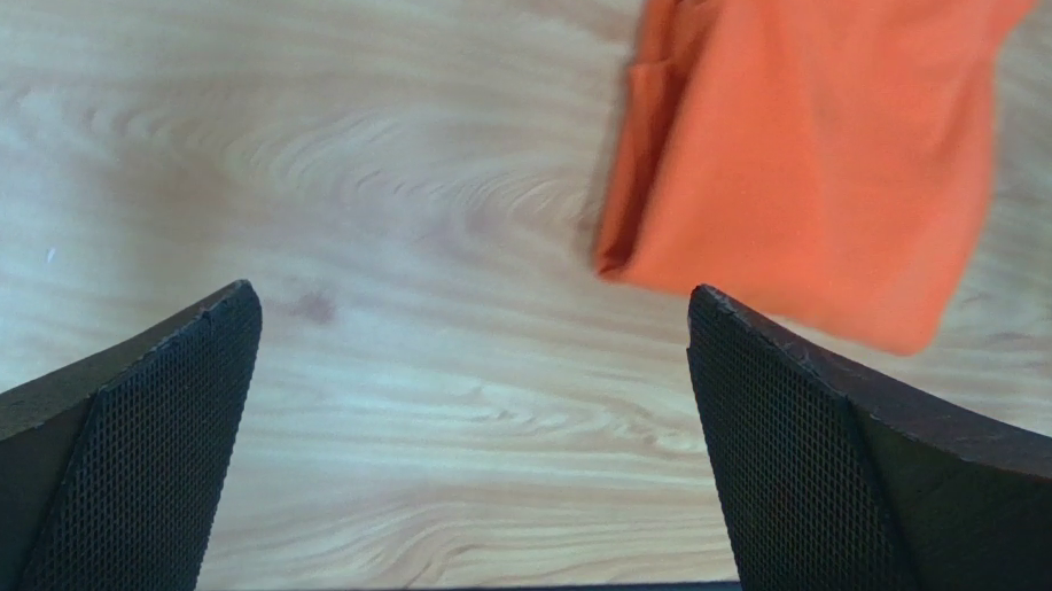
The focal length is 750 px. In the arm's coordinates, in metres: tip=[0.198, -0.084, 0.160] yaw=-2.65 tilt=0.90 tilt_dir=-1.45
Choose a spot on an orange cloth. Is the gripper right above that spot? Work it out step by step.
Orange cloth: at (800, 179)
Spot straight below the gripper: (305, 230)
Error right in the picture: about 0.218 m
Error up in the picture: about 0.022 m
Picture right, in the arm's axes = (cos(yaw), sin(yaw)) = (cos(-2.65), sin(-2.65)) = (-0.882, -0.472)
Picture up, in the arm's axes = (-sin(yaw), cos(yaw)) = (0.472, -0.882)
Move = error right * picture right + error up * picture up = 0.218 * (-0.882, -0.472) + 0.022 * (0.472, -0.882) = (-0.182, -0.122) m
Goal = tip + move = (0.198, -0.084) + (-0.182, -0.122) = (0.016, -0.206) m
Length of the move = sqrt((-0.182)^2 + (-0.122)^2) = 0.219 m
Lined up (within 0.02 m)? 0.219 >= 0.02, so no
